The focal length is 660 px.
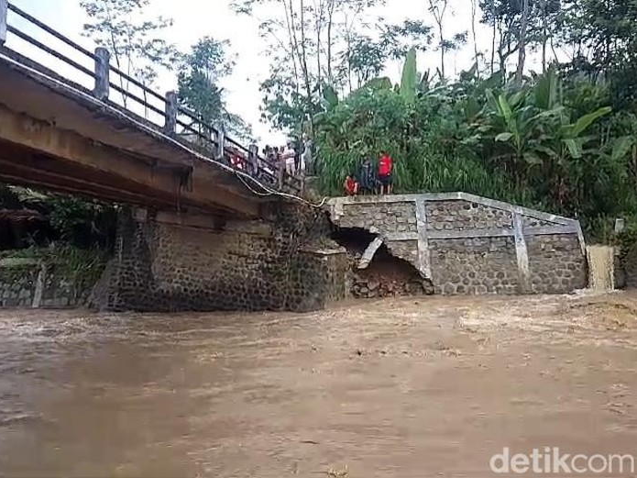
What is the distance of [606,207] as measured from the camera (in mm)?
18334

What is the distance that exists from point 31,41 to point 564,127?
14.2m

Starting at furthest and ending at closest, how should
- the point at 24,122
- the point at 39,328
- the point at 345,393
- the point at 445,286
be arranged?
the point at 445,286 → the point at 39,328 → the point at 24,122 → the point at 345,393

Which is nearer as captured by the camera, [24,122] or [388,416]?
[388,416]

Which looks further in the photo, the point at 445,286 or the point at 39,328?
the point at 445,286

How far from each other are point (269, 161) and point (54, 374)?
35.2ft

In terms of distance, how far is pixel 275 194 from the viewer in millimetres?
15413

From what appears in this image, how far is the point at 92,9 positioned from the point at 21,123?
23.6m

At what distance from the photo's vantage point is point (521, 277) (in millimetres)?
16097

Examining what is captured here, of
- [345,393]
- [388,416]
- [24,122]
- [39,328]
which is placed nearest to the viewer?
[388,416]

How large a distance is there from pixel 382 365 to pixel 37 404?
4013 mm

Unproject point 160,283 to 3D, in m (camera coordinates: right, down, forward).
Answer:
(-4.27, 1.22, 17.81)

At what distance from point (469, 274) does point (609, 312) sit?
482cm

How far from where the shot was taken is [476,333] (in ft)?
35.0

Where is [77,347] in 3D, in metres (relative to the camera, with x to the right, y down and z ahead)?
(-4.07, 1.83, 11.09)

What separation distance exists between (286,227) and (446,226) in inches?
160

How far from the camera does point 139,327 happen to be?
562 inches

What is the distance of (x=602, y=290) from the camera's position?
15536 millimetres

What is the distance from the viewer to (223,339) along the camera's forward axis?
1187 centimetres

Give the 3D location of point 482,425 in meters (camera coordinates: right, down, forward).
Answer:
(1.33, 1.51, 5.34)

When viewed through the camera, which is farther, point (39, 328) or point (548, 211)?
point (548, 211)

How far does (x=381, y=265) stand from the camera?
17376mm

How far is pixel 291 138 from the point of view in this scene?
25765 millimetres
